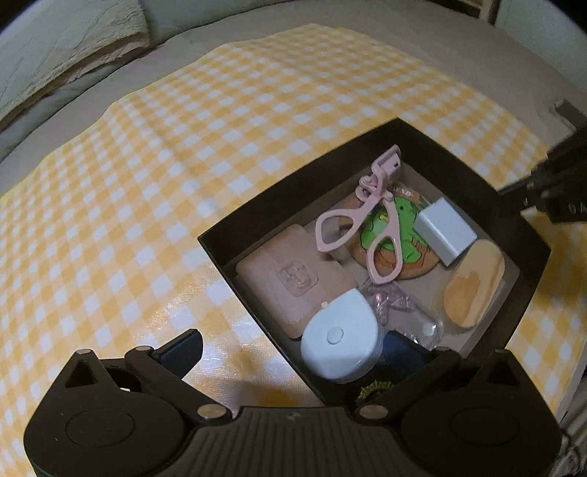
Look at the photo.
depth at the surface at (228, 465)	42 millimetres.
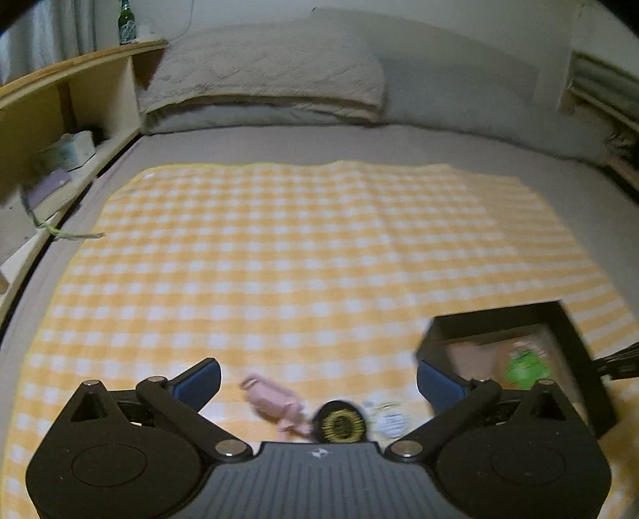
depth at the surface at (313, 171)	581 millimetres.
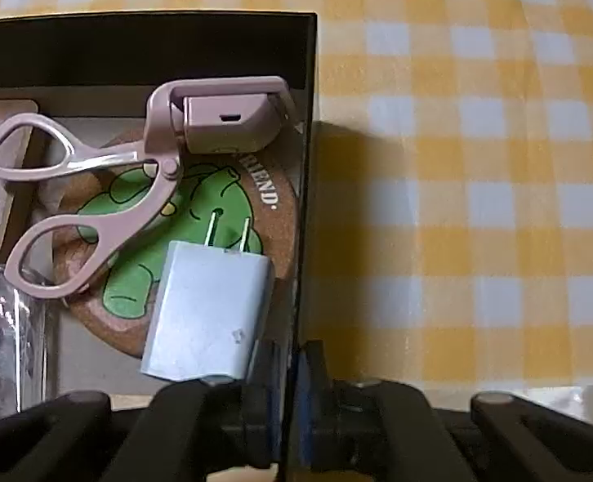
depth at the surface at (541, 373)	212 millimetres.
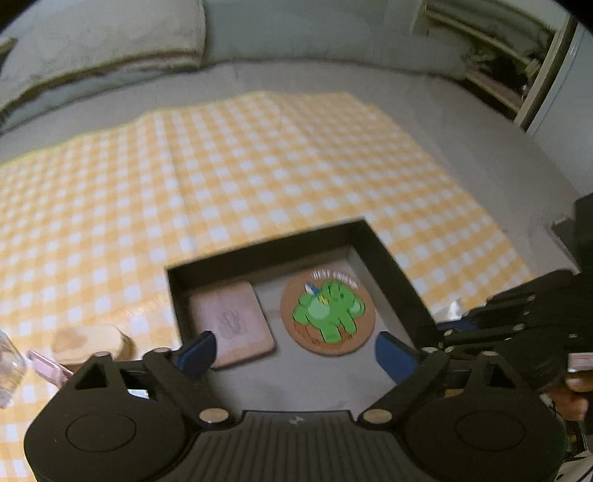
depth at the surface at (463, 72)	965 millimetres.
